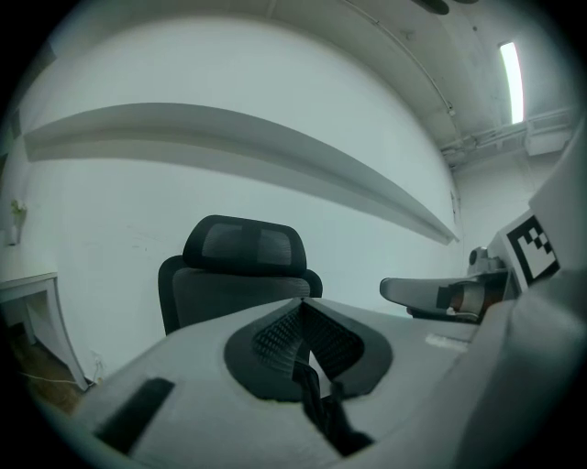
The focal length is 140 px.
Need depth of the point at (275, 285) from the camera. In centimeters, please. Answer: About 45.5 centimeters.
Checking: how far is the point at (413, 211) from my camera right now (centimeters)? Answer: About 94.2 centimeters.
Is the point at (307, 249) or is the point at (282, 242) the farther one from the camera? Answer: The point at (307, 249).
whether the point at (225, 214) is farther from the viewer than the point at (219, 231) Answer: Yes.
